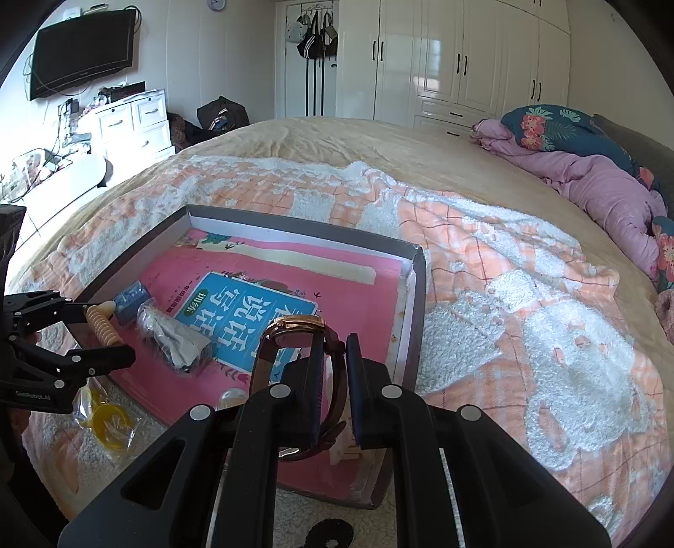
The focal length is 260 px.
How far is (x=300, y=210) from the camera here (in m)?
0.373

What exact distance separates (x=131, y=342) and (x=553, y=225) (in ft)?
2.244

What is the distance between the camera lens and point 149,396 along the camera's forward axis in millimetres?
145

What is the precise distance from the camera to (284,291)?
9.33 inches

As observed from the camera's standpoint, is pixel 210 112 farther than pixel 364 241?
Yes

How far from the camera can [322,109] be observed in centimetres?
277.7

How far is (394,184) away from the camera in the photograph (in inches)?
15.81

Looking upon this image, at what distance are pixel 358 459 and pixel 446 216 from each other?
324 millimetres

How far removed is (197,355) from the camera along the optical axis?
15.7 cm

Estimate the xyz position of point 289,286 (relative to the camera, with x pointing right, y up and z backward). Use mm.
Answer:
(-44, -9, -244)

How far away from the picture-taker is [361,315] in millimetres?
224

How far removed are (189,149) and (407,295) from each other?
2.981ft

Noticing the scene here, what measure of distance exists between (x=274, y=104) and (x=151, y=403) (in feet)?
11.943

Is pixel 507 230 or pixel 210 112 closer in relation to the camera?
pixel 507 230

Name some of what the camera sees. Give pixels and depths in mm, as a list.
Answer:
- brown-strapped wristwatch [295,333]: 121 mm

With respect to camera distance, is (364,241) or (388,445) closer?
(388,445)

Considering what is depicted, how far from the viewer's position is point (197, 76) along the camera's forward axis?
4.828 ft

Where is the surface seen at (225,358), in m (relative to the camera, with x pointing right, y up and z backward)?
(-0.085, -0.063, -0.181)
